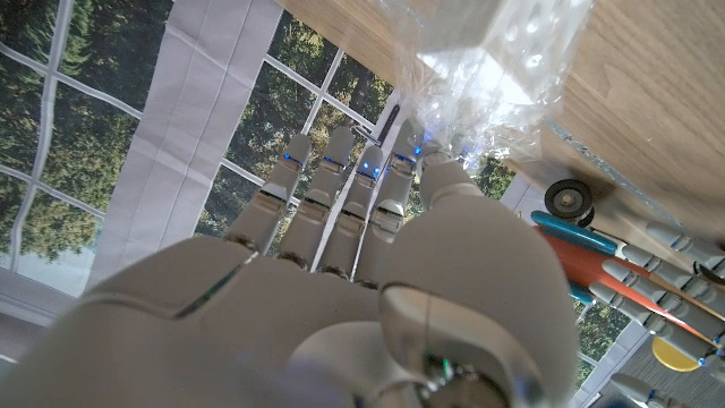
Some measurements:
What distance is point x=357, y=86 from the camera at? 485 millimetres
Who is nearer to the camera, point x=649, y=217 or point x=77, y=181? point x=649, y=217
Of the two, point x=630, y=180 and point x=324, y=139, which is closest to the camera? point x=630, y=180
What's the camera depth reading for point x=258, y=166? 501 millimetres
Tell me how far into the scene point x=237, y=136 sits, measured from the camera. 487 millimetres
How far apart are point x=630, y=180 and point x=649, y=217 in real space, point to point? 121 millimetres
